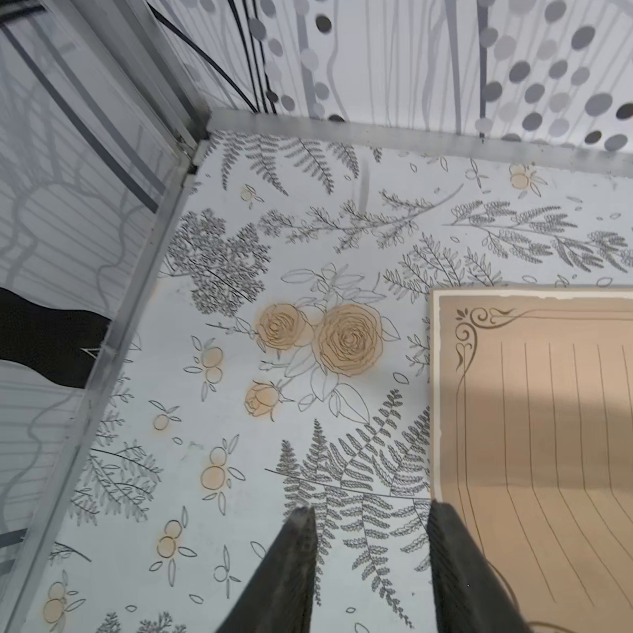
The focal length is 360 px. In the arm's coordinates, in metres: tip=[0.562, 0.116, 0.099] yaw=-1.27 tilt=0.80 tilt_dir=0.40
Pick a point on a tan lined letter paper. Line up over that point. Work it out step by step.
Tan lined letter paper: at (566, 417)
Spot straight below the gripper: (385, 483)
Error right in the image ≈ 0.096 m
Error up in the image ≈ 0.031 m
Image right, in the arm's axes = (cos(yaw), sin(yaw)) = (cos(-1.27), sin(-1.27)) = (0.296, -0.955)
Image up, in the arm's axes = (-sin(yaw), cos(yaw)) = (0.955, 0.296)
Move = error right × image right + error up × image up = 0.096 × (0.296, -0.955) + 0.031 × (0.955, 0.296) = (0.058, -0.083) m
New position = tip + move = (0.562, 0.116) + (0.058, -0.083) = (0.620, 0.033) m
Length of the move = √(0.058² + (-0.083)²) = 0.101 m
Lined up already (within 0.02 m)? 0.101 ≥ 0.02, so no
